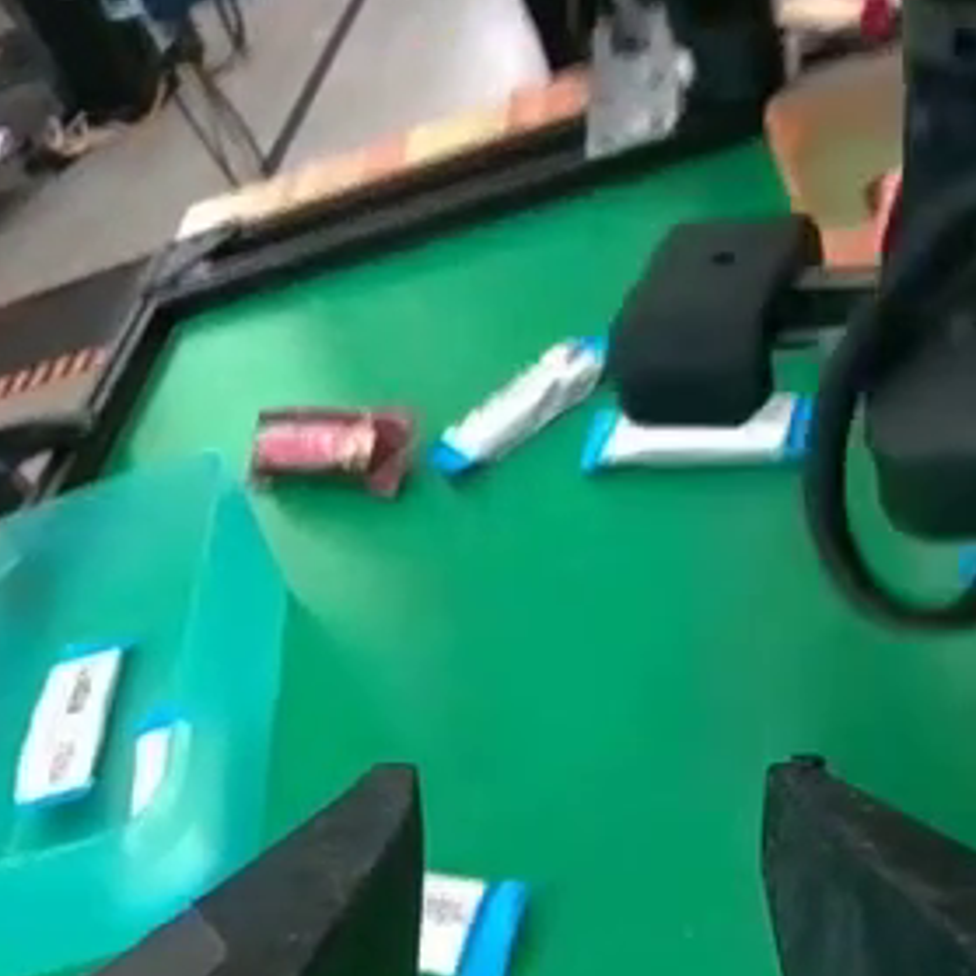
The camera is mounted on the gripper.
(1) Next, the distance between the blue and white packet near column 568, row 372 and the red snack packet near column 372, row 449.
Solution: 9.1 centimeters
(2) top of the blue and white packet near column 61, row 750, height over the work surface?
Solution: 1.5 centimeters
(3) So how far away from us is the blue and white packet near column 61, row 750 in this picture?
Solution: 43.5 centimeters
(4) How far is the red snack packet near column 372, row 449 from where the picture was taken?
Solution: 48.7 centimeters
